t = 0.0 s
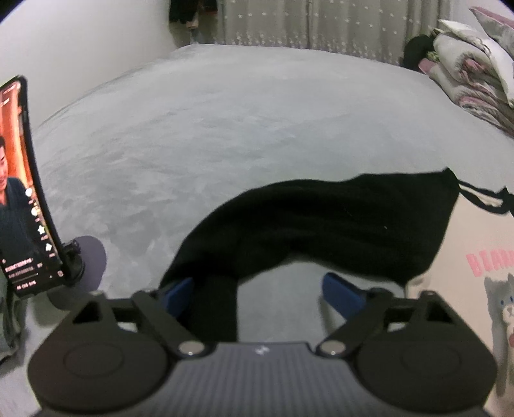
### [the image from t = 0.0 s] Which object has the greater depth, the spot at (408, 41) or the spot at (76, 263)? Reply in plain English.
Checking the spot at (408, 41) against the spot at (76, 263), the farther from the camera turns out to be the spot at (408, 41).

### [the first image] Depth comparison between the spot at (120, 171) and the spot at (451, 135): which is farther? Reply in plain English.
Between the spot at (120, 171) and the spot at (451, 135), the one lying at greater depth is the spot at (451, 135).

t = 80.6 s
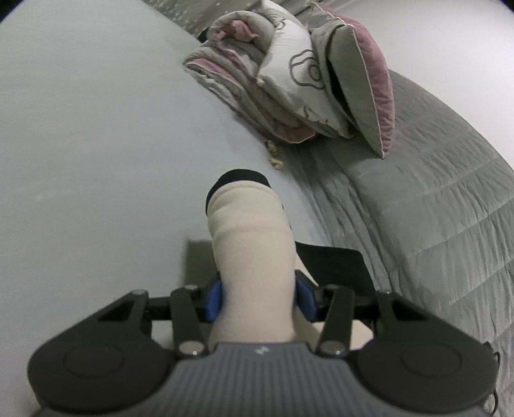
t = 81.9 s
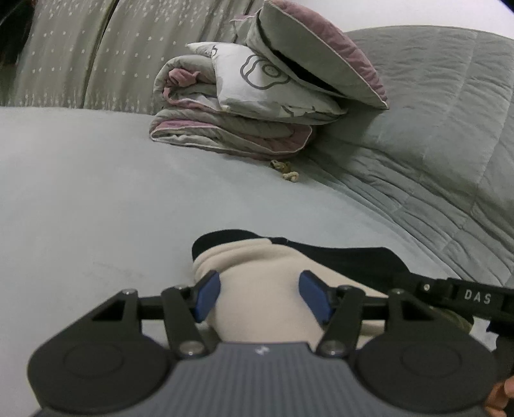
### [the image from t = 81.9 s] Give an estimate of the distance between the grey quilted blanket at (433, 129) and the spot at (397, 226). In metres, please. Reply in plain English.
Measured in 3D, the distance from the grey quilted blanket at (433, 129) to the spot at (397, 226) is 0.239m.

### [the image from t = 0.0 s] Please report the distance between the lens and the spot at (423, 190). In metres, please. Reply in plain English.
The spot at (423, 190) lies at roughly 0.248m from the camera.

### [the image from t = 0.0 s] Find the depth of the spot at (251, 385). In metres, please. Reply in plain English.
From where the picture was taken, the spot at (251, 385) is about 0.046m away.

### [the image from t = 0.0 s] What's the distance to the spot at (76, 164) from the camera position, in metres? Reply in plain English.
The photo places the spot at (76, 164) at a depth of 0.320m.

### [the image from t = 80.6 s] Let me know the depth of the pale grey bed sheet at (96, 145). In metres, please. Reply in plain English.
In camera coordinates, the pale grey bed sheet at (96, 145) has a depth of 0.203m.

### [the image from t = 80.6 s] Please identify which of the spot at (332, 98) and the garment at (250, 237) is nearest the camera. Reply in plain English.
The spot at (332, 98) and the garment at (250, 237) differ in depth, and the closer of them is the garment at (250, 237).

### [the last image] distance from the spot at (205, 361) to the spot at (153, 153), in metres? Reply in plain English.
In the real scene, the spot at (205, 361) and the spot at (153, 153) are separated by 0.498m, point to point.

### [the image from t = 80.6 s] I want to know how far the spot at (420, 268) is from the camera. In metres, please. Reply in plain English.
The camera's distance to the spot at (420, 268) comes out to 0.438m.

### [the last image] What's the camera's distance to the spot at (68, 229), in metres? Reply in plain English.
In camera coordinates, the spot at (68, 229) has a depth of 0.172m.

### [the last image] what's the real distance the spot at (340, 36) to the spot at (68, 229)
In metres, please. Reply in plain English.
The segment joining the spot at (340, 36) and the spot at (68, 229) has a length of 0.612m.

